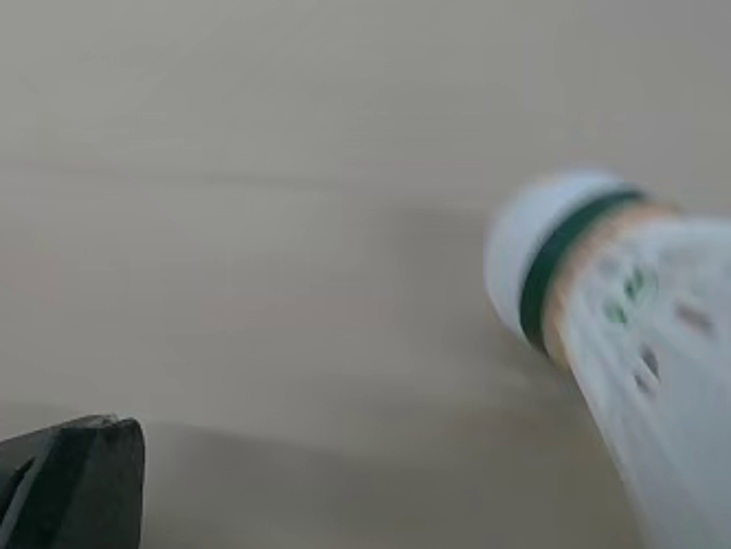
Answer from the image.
Prompt: depth of point x=227, y=479
[meters]
Response: The distance from the camera to point x=227, y=479 comes out to 0.102 m.

Prompt: How far off is point x=413, y=495 from whoever took this picture (meters)?
Response: Looking through the camera, point x=413, y=495 is about 0.104 m away.

Prompt: From the camera's point of view, which is nearer: point x=312, y=530 or point x=345, y=216?
Response: Looking at point x=312, y=530 and point x=345, y=216, what sits nearer the lens is point x=312, y=530.

Prompt: Range to point x=411, y=444 (meters)?
Response: Point x=411, y=444 sits 0.110 m from the camera.

Prompt: Work out how far point x=200, y=503 is from the camera's viewpoint. [meters]
Response: The estimated depth of point x=200, y=503 from the camera is 0.099 m.

Prompt: what is distance of point x=345, y=198 to the camera
[meters]
Response: In this image, the depth of point x=345, y=198 is roughly 0.143 m.

Prompt: What distance is there between point x=413, y=495 and point x=312, y=530 (meters)?
Response: In the real scene, point x=413, y=495 and point x=312, y=530 are separated by 0.013 m, point to point.

